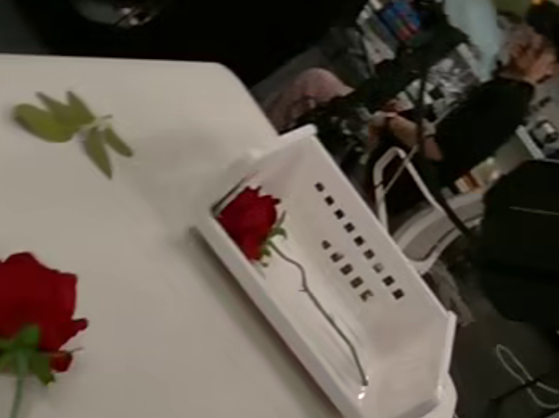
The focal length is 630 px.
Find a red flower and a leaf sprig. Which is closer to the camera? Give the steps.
Red flower: pixel (250, 218), depth: about 75.4 cm
Leaf sprig: pixel (50, 122), depth: about 65.4 cm
Depths: 65.4 < 75.4
Answer: leaf sprig
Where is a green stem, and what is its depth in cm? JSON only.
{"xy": [20, 364], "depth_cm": 43.7}
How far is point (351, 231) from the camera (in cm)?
96.6
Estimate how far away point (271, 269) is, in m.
0.85
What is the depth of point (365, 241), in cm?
96.3
